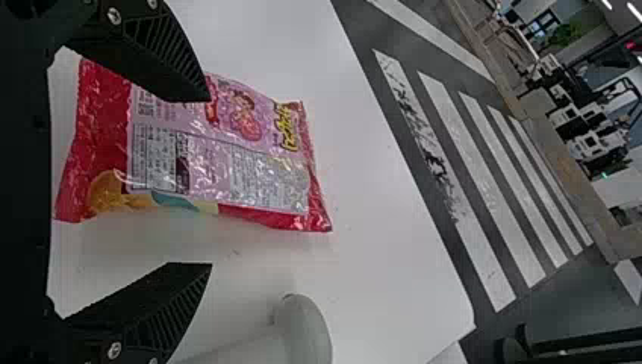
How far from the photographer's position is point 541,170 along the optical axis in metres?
4.948

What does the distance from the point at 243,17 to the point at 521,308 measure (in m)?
2.673

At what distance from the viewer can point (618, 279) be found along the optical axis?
4787 millimetres

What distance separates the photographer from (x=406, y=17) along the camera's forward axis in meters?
4.187

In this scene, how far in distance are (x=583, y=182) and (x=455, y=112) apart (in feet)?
15.025

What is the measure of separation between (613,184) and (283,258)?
8.692 metres

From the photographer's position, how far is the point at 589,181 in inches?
278.67

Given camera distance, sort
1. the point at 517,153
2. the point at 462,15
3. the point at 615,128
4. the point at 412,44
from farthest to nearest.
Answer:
the point at 615,128
the point at 462,15
the point at 517,153
the point at 412,44

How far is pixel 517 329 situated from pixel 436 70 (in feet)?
9.349

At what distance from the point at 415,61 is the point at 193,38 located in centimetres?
348.1

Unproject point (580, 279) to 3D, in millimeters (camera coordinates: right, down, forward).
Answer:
(2814, 1098, 3604)

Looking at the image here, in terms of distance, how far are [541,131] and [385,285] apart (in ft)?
23.405

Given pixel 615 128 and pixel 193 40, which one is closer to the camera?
pixel 193 40

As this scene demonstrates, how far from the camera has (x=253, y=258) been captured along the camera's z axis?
317mm

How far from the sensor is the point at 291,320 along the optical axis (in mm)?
255

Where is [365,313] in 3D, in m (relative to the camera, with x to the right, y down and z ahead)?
(0.045, 0.152, 0.375)

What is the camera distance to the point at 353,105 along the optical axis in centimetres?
59.0

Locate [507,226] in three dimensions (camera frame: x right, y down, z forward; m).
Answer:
(1.636, 0.416, 2.945)

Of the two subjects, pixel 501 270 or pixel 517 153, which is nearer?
pixel 501 270

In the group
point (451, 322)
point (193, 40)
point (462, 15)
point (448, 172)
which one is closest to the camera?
point (193, 40)

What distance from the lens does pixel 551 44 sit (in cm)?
1211.1

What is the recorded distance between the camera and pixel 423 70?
354.2cm
